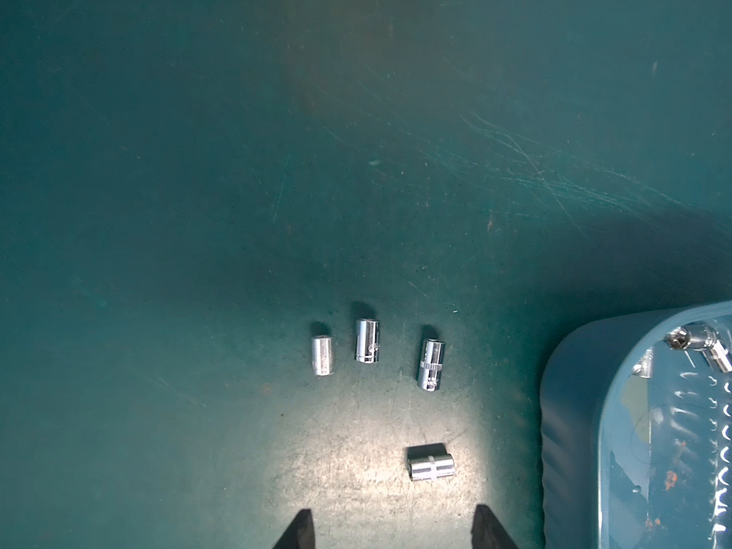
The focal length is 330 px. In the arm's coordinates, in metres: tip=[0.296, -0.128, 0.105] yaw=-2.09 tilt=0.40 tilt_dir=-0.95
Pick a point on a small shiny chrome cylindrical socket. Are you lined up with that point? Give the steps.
Small shiny chrome cylindrical socket: at (434, 349)
Going straight down, the gripper lands at: (366, 388)
Error right in the picture ≈ 0.035 m
Error up in the picture ≈ 0.021 m
Picture right, in the arm's axes = (cos(yaw), sin(yaw)) = (cos(-2.09), sin(-2.09)) = (-0.496, -0.868)
Picture up, in the arm's axes = (-sin(yaw), cos(yaw)) = (0.868, -0.496)
Move = error right * picture right + error up * picture up = 0.035 * (-0.496, -0.868) + 0.021 * (0.868, -0.496) = (0.001, -0.041) m
Goal = tip + move = (0.296, -0.128) + (0.001, -0.041) = (0.297, -0.169) m
Length of the move = sqrt(0.001^2 + (-0.041)^2) = 0.041 m
Lined up (within 0.02 m)? 0.041 >= 0.02, so no
